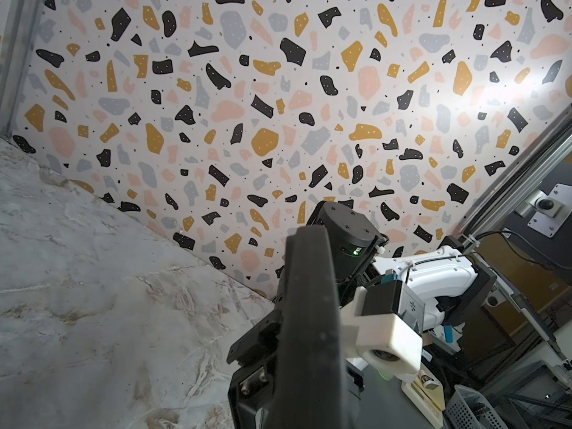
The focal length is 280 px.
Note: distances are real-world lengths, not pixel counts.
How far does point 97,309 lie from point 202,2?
569 mm

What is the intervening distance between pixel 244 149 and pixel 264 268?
29.9 centimetres

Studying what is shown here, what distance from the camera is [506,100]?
631mm

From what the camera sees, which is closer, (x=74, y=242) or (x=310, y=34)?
(x=74, y=242)

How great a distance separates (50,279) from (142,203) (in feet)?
0.996

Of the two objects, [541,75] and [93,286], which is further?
[541,75]

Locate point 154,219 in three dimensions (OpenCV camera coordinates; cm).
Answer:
(-32.9, 1.5, 75.2)

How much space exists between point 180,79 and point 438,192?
25.64 inches

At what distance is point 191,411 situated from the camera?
42.0cm

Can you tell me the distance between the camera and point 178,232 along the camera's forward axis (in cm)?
76.0

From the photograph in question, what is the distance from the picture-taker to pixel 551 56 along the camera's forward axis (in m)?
0.601

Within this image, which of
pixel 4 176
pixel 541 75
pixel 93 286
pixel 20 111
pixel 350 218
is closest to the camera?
pixel 350 218

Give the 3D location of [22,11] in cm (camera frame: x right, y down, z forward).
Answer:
(-49.1, -35.5, 59.7)

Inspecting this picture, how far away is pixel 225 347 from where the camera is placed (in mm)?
542

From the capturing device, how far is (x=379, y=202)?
0.716 metres

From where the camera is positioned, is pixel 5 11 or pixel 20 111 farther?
pixel 20 111

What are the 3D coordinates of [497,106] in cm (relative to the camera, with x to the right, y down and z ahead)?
(48.7, -23.1, 63.7)

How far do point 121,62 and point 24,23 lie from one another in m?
0.166

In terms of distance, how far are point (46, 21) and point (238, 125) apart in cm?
40.4

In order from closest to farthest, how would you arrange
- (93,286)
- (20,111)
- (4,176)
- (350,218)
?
(350,218) < (93,286) < (4,176) < (20,111)

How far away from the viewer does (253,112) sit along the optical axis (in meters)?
0.670

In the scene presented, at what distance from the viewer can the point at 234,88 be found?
656 mm

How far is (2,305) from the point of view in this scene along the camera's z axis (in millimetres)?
400
